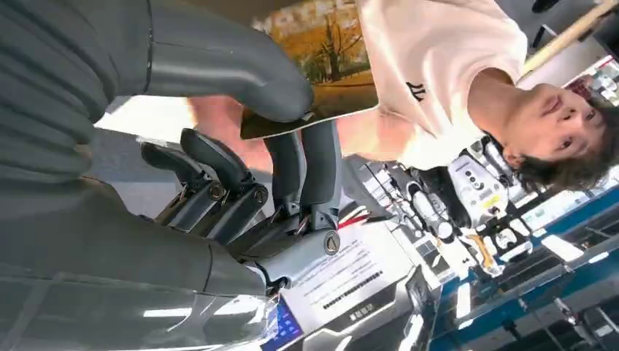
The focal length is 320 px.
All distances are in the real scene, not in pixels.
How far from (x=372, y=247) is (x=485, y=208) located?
4422 millimetres

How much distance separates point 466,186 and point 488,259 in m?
0.435

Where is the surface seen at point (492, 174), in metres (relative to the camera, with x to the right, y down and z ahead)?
(1.125, -0.021, 1.937)

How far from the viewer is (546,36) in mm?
2243

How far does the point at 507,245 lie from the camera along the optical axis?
181.6 centimetres

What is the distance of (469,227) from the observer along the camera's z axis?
1.850 m

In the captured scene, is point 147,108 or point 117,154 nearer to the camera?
point 147,108

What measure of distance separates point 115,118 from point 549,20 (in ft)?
9.408

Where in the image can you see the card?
(321,66)

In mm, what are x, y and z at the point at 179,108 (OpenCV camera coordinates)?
(-250, -132, 601)

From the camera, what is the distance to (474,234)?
74.50 inches

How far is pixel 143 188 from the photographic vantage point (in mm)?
2069

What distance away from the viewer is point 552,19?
2240 millimetres

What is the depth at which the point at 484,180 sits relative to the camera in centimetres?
185.2

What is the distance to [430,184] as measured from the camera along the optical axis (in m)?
1.949

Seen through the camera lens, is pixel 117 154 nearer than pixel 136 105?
No

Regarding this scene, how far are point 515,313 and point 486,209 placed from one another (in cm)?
231.1
